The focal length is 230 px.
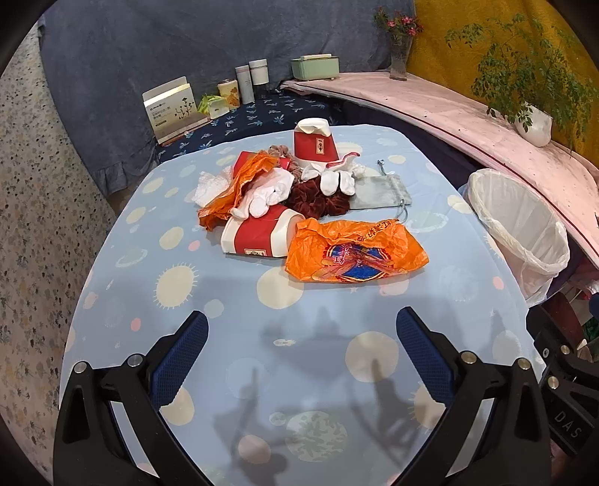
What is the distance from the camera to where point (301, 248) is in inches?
9.66

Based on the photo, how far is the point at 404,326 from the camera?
0.319ft

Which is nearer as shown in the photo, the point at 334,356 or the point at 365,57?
the point at 334,356

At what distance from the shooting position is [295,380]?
0.176m

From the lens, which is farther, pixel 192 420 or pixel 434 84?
pixel 434 84

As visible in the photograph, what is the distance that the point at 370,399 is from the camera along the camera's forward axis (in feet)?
0.517

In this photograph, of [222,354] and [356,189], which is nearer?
[222,354]

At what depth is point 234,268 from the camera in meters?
0.264

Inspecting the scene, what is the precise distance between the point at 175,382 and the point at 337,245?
221 millimetres

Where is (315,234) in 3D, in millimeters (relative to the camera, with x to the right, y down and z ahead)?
(16, -9, 253)

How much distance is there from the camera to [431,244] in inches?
10.07

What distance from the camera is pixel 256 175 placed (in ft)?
0.986

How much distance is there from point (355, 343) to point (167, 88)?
106.6cm

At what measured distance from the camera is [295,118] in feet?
2.418

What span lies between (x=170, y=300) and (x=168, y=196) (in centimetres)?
25.4

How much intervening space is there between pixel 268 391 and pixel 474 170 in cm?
70.0

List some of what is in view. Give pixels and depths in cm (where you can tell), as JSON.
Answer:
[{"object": "grey pouch", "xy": [378, 193], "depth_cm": 31.8}, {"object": "upturned red cup", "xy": [315, 144], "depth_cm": 35.5}, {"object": "orange plastic bag", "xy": [356, 252], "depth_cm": 25.1}, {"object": "dark red scrunchie", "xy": [315, 200], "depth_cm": 28.9}, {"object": "box", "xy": [174, 108], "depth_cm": 73.0}, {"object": "white bag", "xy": [520, 228]}]

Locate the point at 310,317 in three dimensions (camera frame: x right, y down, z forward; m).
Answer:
(0.009, 0.072, 0.217)
